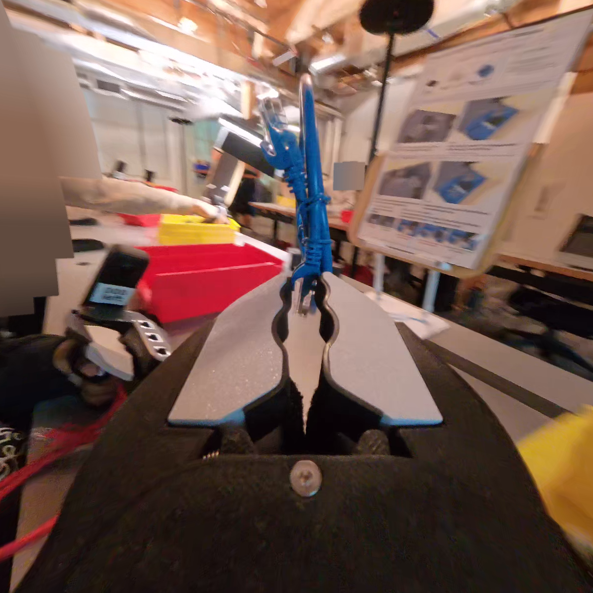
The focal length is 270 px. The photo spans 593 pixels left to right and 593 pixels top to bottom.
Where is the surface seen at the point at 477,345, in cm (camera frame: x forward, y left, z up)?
(56.0, -38.6, -10.2)

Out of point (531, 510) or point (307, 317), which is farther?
point (307, 317)

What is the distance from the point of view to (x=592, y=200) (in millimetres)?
4611

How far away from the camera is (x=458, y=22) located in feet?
8.399

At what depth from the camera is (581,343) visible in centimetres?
213.4

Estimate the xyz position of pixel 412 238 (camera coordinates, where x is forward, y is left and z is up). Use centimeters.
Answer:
(56.6, -25.1, 12.7)

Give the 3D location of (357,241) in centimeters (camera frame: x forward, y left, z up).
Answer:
(67.7, -15.8, 14.3)

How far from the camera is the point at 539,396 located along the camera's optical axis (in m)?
0.426

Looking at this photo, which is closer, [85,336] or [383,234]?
[85,336]

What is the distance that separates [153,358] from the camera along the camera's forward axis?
25.3cm

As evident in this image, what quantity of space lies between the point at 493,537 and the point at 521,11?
5.182m

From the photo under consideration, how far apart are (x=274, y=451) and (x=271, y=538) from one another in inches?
11.36

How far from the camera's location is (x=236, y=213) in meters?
4.745

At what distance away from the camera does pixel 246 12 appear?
13.405 feet

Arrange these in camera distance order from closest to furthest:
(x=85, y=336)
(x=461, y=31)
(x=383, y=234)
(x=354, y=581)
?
(x=354, y=581) → (x=85, y=336) → (x=383, y=234) → (x=461, y=31)

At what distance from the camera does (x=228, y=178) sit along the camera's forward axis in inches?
51.44

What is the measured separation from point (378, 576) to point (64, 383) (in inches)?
16.37

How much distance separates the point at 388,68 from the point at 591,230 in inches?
66.47

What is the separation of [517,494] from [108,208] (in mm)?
917

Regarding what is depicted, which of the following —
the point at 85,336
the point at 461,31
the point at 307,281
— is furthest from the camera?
the point at 461,31

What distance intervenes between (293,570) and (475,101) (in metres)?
0.711

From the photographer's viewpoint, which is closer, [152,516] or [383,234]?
[152,516]

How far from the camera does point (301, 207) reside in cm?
12.0
